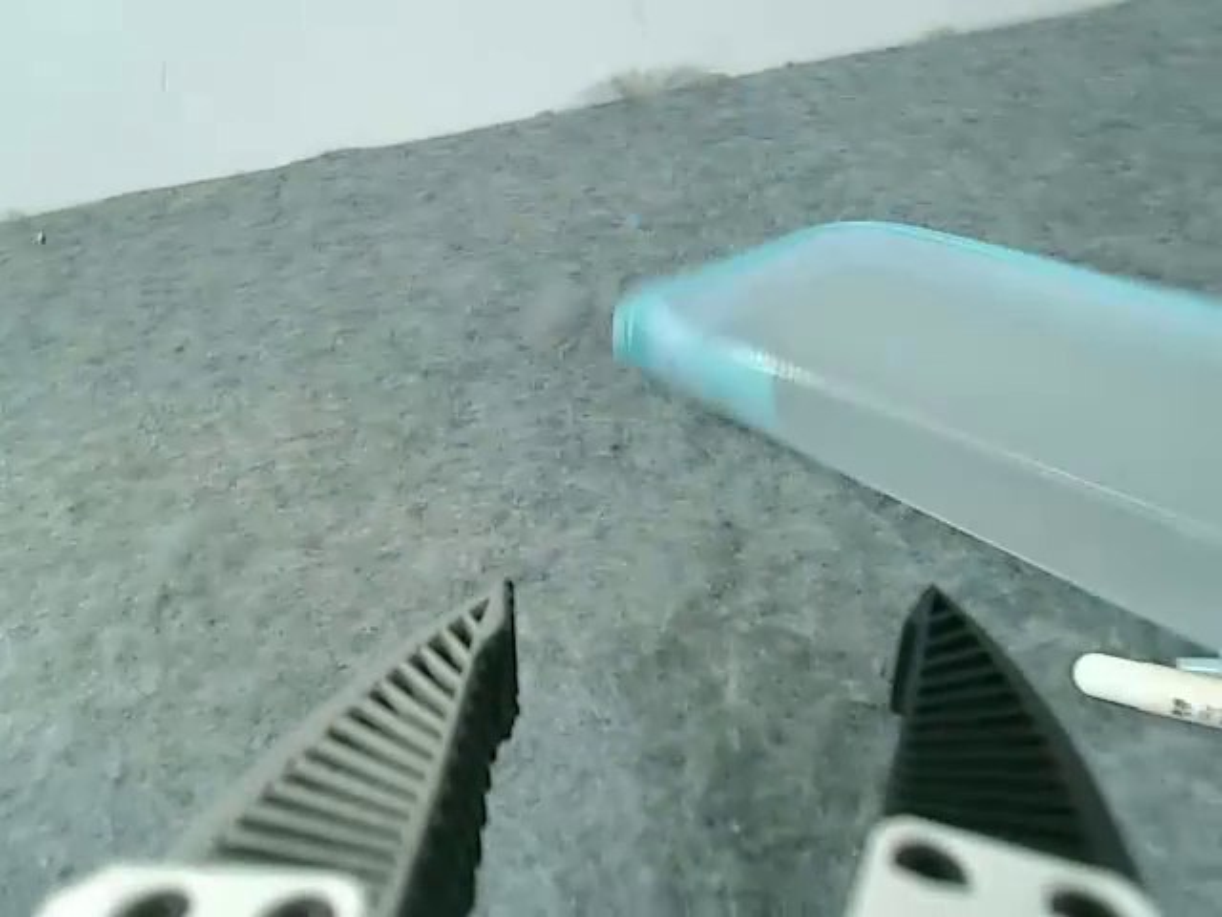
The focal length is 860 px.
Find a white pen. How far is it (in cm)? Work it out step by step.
Position in the image: (1142, 686)
Edges: (1144, 712), (1154, 663)
Apparent span = sqrt((1154 - 1144)^2 + (712 - 663)^2) = 50 px
Actual span ≈ 1.3 cm
Distance from the camera = focal length * actual span / apparent span = 860 * 1.3 / 50 = 22.4 cm
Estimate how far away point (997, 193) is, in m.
0.36
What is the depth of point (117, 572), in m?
0.30
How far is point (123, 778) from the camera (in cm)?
24.9
